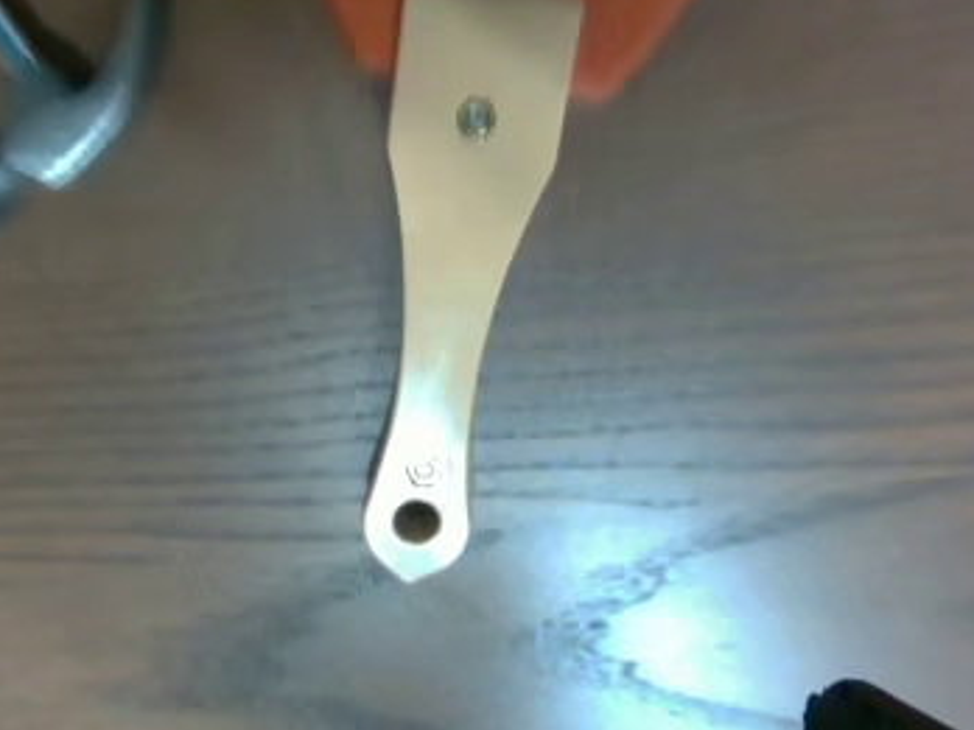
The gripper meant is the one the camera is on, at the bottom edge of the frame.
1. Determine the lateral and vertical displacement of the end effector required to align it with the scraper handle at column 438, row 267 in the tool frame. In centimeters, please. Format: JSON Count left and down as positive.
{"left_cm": -1.6, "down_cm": -1.5}
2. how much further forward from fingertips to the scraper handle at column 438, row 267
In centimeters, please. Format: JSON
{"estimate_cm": 11.1}
